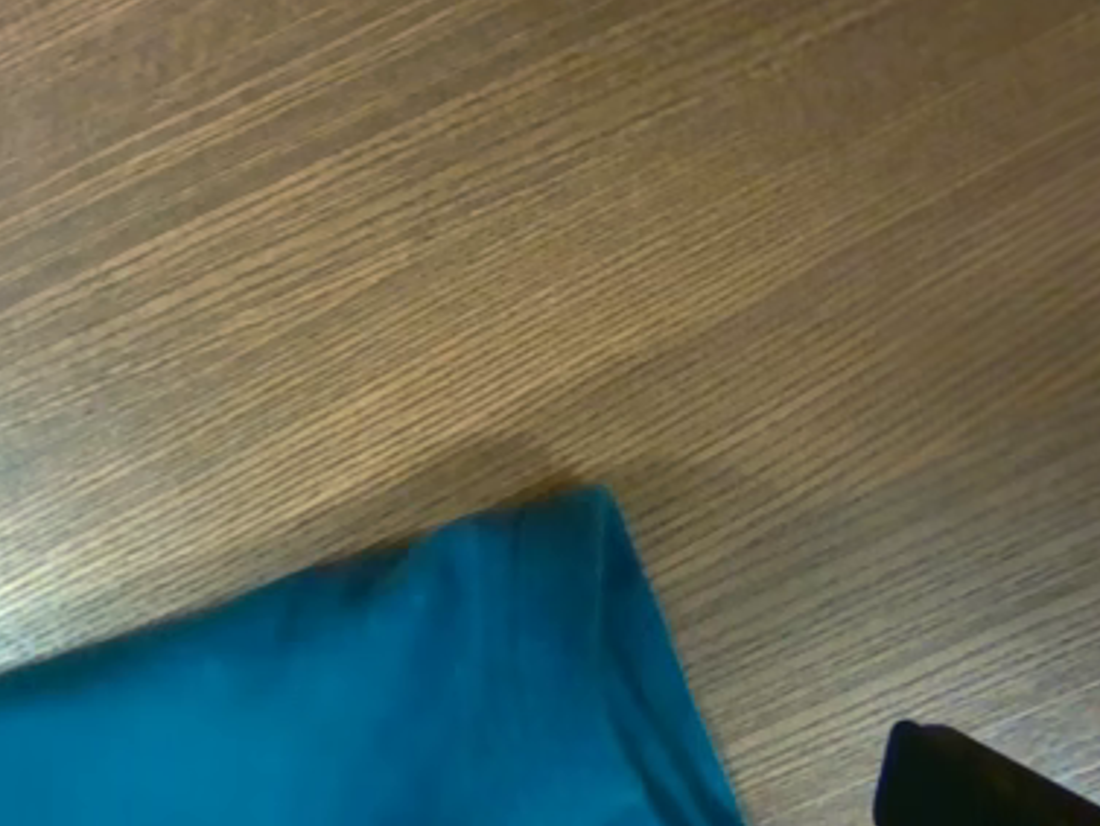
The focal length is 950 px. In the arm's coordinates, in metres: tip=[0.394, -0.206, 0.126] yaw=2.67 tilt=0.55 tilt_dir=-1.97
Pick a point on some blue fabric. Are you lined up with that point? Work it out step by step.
Blue fabric: at (386, 757)
Going straight down, the gripper lands at: (473, 626)
Gap right in the picture ≈ -0.021 m
Gap up in the picture ≈ -0.032 m
Picture right, in the arm's axes = (cos(yaw), sin(yaw)) = (cos(2.67), sin(2.67)) = (-0.891, 0.454)
Picture up, in the arm's axes = (-sin(yaw), cos(yaw)) = (-0.454, -0.891)
Move = gap right * picture right + gap up * picture up = -0.021 * (-0.891, 0.454) + (-0.032) * (-0.454, -0.891) = (0.033, 0.019) m
Target = tip + move = (0.394, -0.206) + (0.033, 0.019) = (0.427, -0.187) m
Distance to move = sqrt(0.033^2 + 0.019^2) = 0.038 m
Lined up (within 0.02 m)? 0.038 >= 0.02, so no
